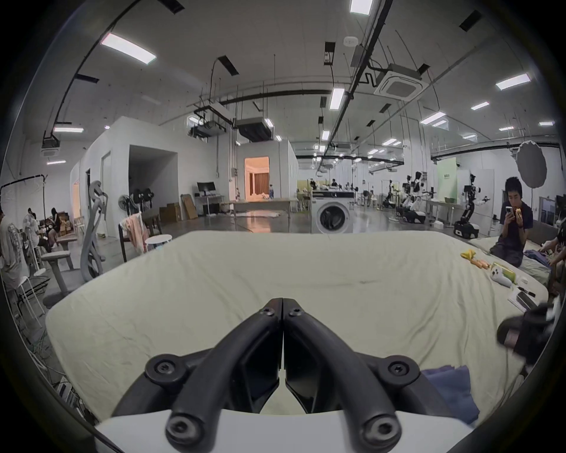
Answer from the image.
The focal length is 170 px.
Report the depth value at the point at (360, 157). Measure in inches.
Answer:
around 287.2 in
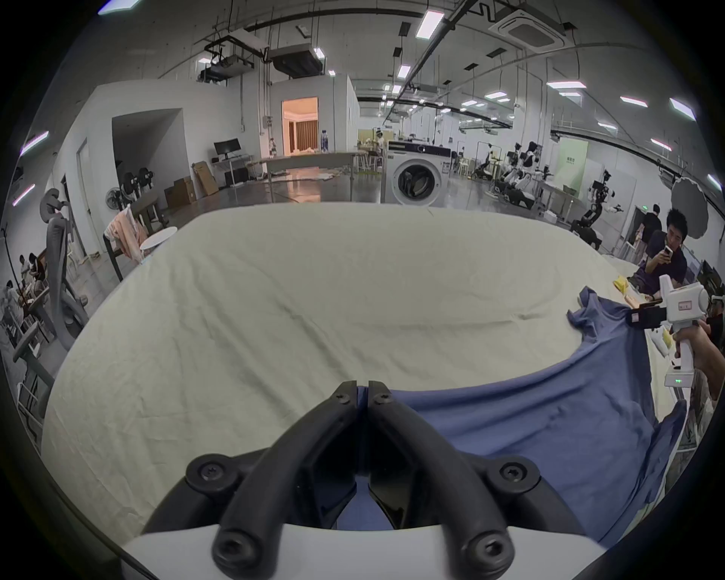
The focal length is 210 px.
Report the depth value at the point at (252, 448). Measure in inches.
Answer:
around 6.3 in
